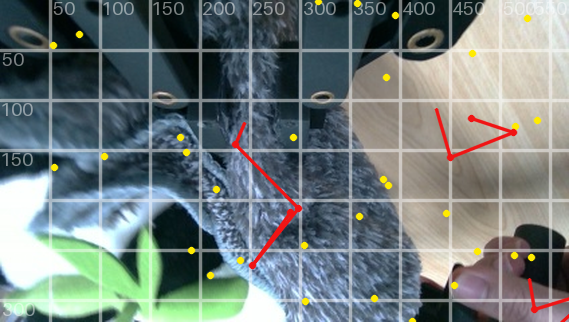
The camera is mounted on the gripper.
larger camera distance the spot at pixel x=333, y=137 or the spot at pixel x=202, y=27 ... The spot at pixel x=333, y=137
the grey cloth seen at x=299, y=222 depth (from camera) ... 0.095 m
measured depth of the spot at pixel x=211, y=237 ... 0.106 m
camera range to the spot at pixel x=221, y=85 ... 0.081 m
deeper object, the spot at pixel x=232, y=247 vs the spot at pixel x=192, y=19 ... The spot at pixel x=232, y=247
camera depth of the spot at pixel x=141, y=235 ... 0.100 m
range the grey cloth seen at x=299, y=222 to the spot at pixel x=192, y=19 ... 0.067 m
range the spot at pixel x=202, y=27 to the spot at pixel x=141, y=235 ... 0.071 m
